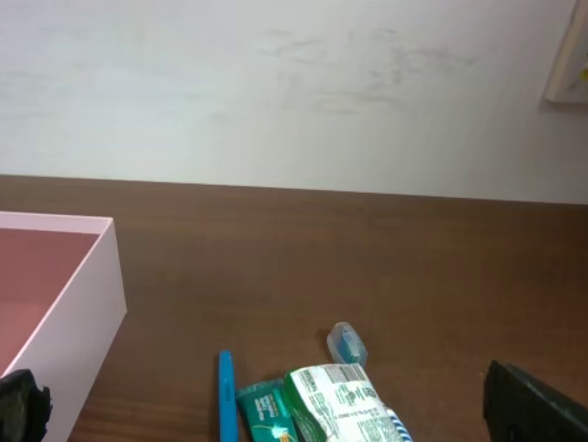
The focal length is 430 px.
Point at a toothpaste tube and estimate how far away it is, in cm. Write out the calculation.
Pixel: (265, 413)
Endpoints: (252, 437), (292, 425)
Size in the image = √((292 − 252)² + (437 − 425)²) = 42 px
Actual size ≈ 2.6 cm
Depth = focal length × actual size / size in the image = 430 × 2.6 / 42 = 26.6 cm
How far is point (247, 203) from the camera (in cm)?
57.9
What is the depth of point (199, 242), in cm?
48.7
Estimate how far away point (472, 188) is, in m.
0.600
